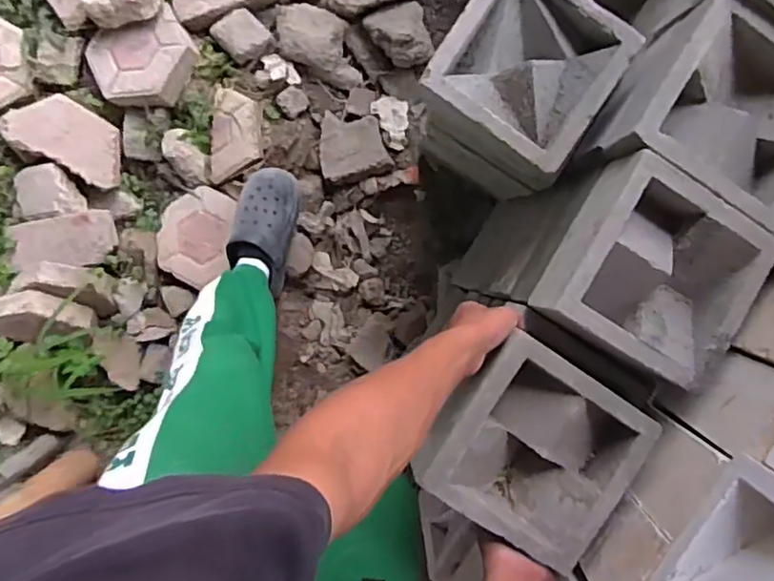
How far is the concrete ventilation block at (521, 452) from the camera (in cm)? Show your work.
Edges: (447, 401), (613, 511)
Actual size ≈ 22.3 cm
Apparent size = √((613 - 447)² + (511 - 401)²) = 199 px
Focal length ≈ 610 px
Depth = focal length · actual size / apparent size = 610 · 22.3 / 199 = 68.4 cm
